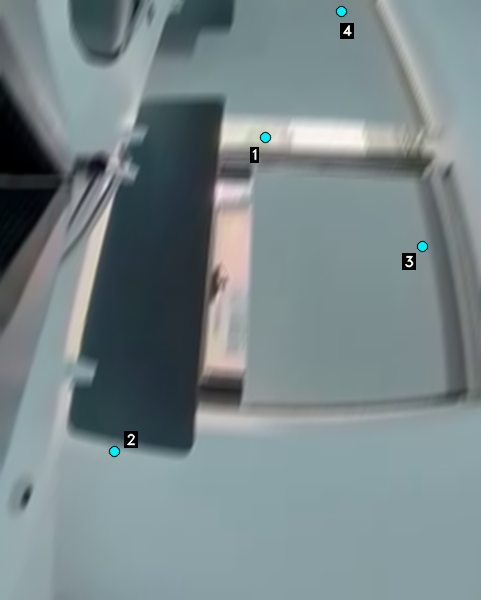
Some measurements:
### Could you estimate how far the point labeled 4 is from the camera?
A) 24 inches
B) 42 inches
B

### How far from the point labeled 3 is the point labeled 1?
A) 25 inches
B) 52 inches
A

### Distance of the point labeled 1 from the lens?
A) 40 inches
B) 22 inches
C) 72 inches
A

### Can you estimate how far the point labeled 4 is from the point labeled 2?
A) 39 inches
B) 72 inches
B

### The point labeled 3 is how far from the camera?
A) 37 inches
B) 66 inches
A

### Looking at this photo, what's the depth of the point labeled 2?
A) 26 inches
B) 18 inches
A

